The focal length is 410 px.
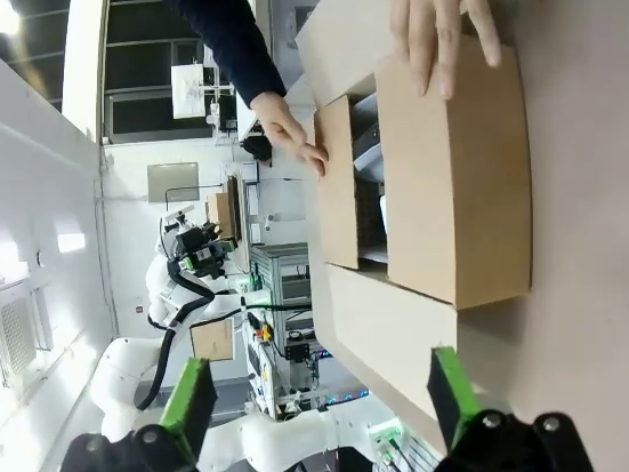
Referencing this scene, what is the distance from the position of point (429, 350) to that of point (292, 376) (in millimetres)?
2228

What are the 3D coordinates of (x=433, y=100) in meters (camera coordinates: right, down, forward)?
(0.102, -0.117, 0.332)

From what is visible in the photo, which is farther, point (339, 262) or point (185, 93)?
point (185, 93)

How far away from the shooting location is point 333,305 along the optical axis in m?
0.66

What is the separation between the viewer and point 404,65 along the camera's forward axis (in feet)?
1.12

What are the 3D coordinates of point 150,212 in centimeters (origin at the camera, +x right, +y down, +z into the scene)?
(-204.7, -30.6, 486.6)

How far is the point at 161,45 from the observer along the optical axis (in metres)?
4.81

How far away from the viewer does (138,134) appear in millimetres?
4840

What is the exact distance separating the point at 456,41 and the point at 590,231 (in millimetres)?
193

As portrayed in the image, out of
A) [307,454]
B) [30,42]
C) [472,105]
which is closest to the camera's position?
[472,105]

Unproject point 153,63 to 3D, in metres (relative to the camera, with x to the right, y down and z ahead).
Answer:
(-2.093, -2.275, 4.807)

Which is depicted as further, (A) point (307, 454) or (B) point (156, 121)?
(B) point (156, 121)

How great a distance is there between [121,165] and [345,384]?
12.824 ft

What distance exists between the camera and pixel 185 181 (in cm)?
494.8

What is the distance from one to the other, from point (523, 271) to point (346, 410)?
688 millimetres

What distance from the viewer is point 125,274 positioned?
4.84m

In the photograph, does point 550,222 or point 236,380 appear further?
point 236,380

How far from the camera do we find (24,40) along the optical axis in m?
3.90

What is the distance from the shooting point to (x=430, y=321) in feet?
1.28

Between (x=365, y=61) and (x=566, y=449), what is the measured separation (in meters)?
0.46

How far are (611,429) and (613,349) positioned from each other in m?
0.07

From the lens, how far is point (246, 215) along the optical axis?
2.26 metres

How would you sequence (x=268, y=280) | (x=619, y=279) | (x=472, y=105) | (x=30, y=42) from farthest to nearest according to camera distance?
(x=30, y=42)
(x=268, y=280)
(x=472, y=105)
(x=619, y=279)
